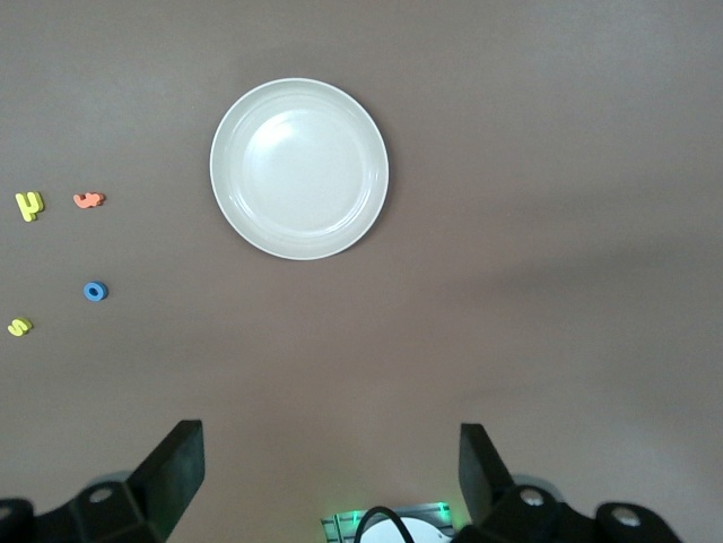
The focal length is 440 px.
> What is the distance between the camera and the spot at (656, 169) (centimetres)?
50.1
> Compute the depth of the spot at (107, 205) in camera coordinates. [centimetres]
52.4
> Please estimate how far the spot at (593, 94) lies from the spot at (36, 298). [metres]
0.723
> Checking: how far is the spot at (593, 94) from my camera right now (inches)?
18.8
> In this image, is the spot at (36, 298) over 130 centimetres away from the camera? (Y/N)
N
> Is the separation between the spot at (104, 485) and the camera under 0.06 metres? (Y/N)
N
